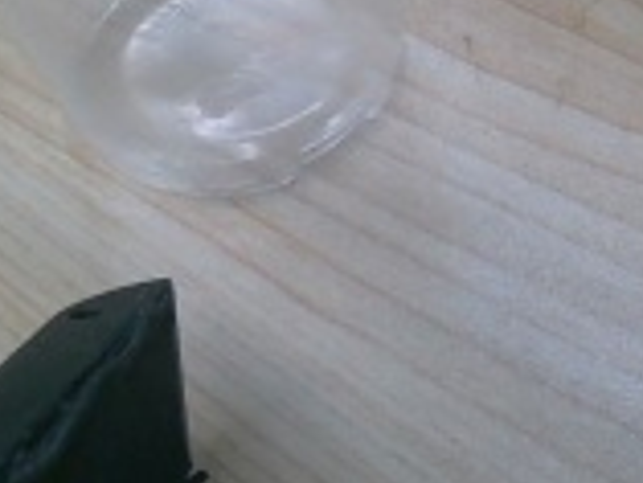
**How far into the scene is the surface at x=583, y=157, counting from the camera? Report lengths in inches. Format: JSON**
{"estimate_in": 4.7}

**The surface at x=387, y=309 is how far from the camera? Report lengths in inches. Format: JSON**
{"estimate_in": 4.4}

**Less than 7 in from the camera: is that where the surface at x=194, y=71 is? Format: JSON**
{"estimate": true}

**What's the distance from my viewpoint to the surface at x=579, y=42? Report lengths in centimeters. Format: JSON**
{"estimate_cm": 13.0}

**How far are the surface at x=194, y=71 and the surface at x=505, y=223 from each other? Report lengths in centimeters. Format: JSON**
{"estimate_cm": 5.0}

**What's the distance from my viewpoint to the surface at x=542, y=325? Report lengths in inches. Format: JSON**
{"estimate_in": 4.2}

